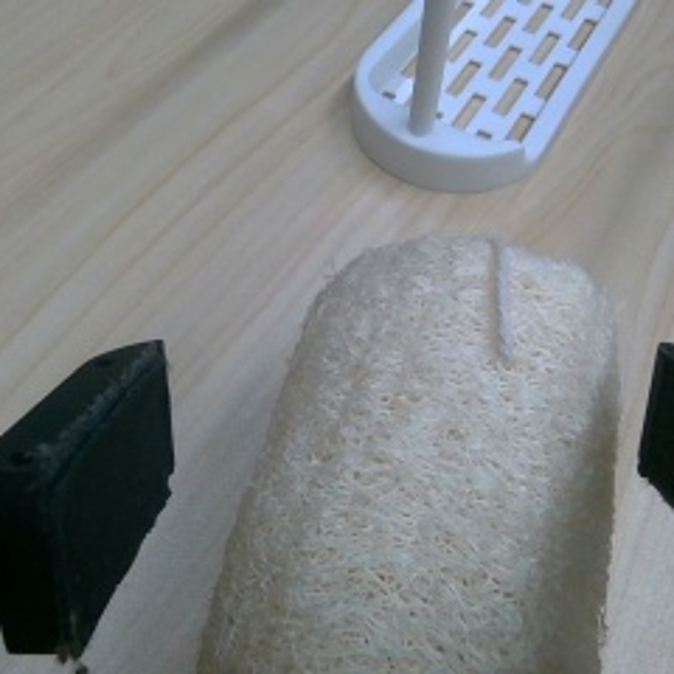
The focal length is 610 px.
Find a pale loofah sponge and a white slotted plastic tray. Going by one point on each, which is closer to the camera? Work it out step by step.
Pale loofah sponge: at (417, 554), depth: about 8.1 cm
White slotted plastic tray: at (529, 46), depth: about 22.6 cm
Comparison: 8.1 < 22.6
Closer: pale loofah sponge
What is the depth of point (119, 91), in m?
0.210
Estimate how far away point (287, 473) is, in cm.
9.1
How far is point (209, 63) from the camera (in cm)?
21.9
